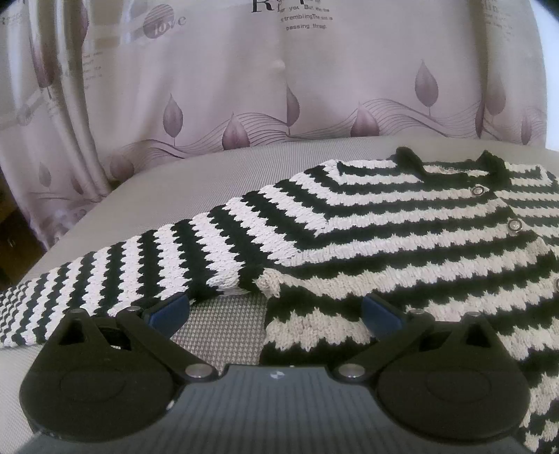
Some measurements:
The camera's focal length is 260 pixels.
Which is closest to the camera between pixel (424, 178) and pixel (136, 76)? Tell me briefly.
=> Pixel (424, 178) is nearer the lens.
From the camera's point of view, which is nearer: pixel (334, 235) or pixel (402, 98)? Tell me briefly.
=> It looks like pixel (334, 235) is nearer.
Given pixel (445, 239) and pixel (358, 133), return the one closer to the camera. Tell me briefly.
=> Going with pixel (445, 239).
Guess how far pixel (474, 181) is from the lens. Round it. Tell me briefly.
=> It's about 0.25 m away.
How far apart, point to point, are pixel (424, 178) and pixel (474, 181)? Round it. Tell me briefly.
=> Around 0.07 m, point to point.
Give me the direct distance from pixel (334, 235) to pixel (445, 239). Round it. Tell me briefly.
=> That's roughly 0.09 m.
